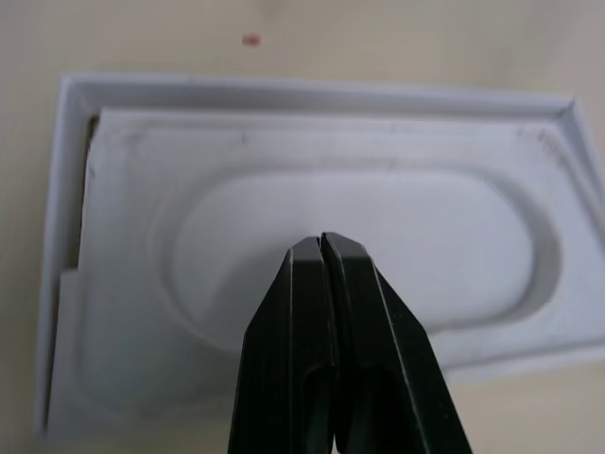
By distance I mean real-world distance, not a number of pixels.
distance between the spot at [107, 424] and the spot at [312, 281]: 2 inches.
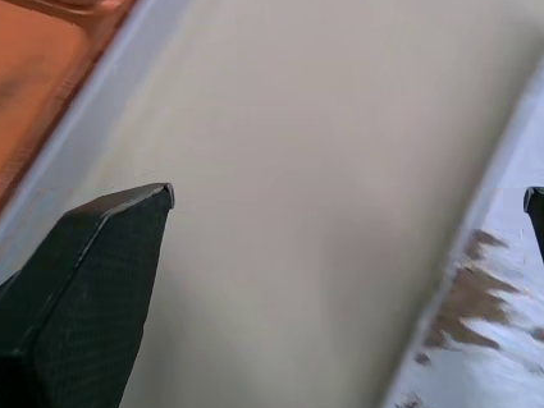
distance between the spot at [434, 384] and the spot at [24, 131]: 5 inches.
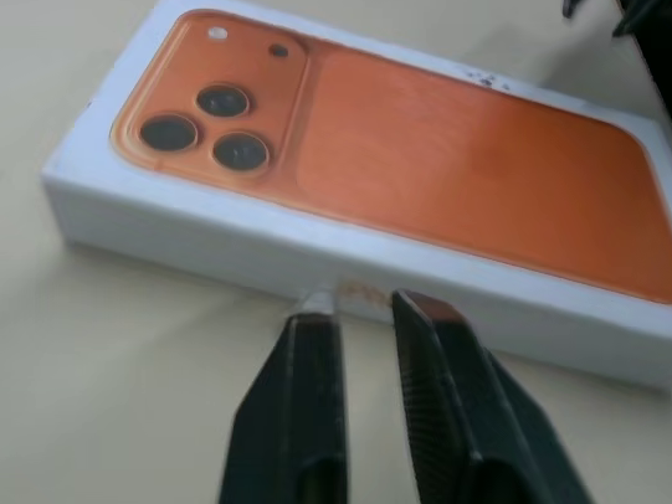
distance between the spot at [514, 276] and the spot at [340, 101]: 3 inches.
